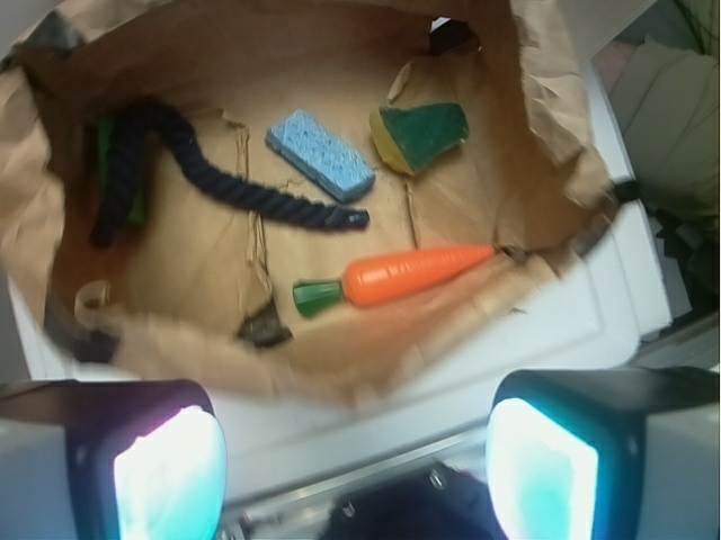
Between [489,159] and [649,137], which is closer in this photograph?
[489,159]

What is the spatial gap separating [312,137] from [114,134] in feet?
0.375

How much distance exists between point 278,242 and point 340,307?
0.059 m

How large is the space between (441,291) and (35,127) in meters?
0.223

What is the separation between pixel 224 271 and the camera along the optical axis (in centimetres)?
23.9

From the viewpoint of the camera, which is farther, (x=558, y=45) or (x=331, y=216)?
(x=331, y=216)

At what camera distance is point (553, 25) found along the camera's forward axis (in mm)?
148

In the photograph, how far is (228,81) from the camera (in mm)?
243

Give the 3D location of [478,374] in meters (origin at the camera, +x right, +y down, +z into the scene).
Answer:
(0.092, 0.067, 0.249)

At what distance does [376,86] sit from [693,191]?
38.9 cm

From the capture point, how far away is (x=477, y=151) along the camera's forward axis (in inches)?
10.04

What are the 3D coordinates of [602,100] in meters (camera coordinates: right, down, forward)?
(0.202, -0.136, 0.272)

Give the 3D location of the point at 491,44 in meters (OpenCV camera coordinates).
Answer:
(0.084, -0.130, 0.200)

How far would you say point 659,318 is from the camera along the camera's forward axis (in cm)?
26.2

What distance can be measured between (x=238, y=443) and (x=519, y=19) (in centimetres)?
27.5

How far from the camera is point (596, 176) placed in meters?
0.143

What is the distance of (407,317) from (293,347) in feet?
0.244

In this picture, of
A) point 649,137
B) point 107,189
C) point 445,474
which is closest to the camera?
point 107,189

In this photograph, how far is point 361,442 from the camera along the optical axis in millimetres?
241

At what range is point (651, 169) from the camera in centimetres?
39.2

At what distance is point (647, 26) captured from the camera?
0.377 m

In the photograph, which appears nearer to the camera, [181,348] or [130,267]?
[181,348]

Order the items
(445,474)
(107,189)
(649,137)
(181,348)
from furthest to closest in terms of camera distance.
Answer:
(649,137) > (445,474) > (107,189) > (181,348)
